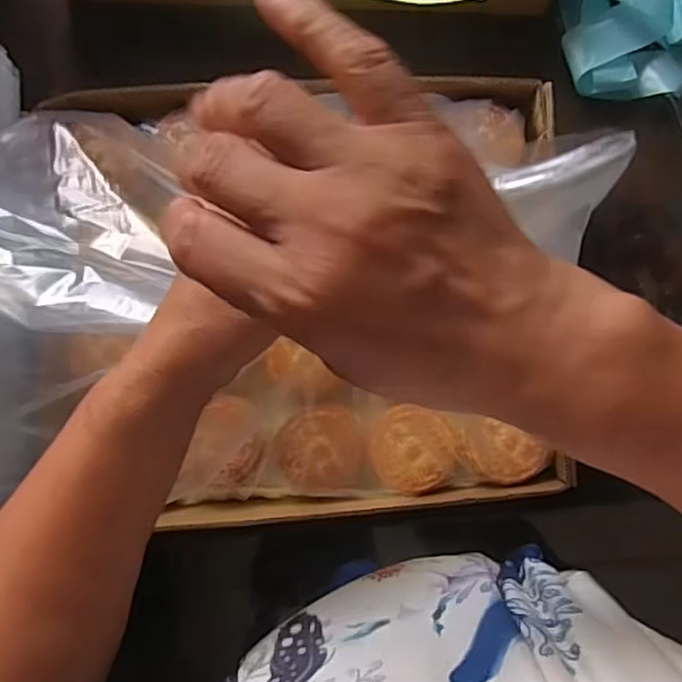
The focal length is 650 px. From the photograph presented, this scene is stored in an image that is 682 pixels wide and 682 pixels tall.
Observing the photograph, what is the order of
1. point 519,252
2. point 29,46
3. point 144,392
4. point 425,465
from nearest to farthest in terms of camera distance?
point 519,252
point 144,392
point 425,465
point 29,46

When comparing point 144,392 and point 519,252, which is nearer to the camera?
point 519,252

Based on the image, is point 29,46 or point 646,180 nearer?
point 646,180

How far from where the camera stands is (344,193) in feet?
0.622

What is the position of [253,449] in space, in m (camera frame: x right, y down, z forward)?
(-0.066, 0.086, 0.534)

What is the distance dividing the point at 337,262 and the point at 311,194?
2.2 cm

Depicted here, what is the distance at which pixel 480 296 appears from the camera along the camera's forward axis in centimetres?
19.7

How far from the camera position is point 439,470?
523mm

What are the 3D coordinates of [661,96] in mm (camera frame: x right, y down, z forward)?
(298, -227, 563)

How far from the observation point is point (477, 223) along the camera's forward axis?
0.198 m

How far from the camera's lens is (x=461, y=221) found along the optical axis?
19.6 cm

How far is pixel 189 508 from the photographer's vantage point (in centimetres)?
55.3

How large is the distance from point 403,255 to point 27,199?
390mm

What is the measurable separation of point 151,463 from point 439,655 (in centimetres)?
16.3

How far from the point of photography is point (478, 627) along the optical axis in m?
0.309

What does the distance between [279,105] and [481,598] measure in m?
0.262

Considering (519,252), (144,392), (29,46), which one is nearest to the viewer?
(519,252)

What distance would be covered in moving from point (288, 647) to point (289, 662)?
17 mm

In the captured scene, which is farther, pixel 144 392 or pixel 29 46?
pixel 29 46

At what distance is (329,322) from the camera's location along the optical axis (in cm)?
19.5

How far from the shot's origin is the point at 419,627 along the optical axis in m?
0.336

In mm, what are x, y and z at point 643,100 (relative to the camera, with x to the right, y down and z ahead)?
(282, -224, 568)

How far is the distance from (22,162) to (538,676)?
481 millimetres
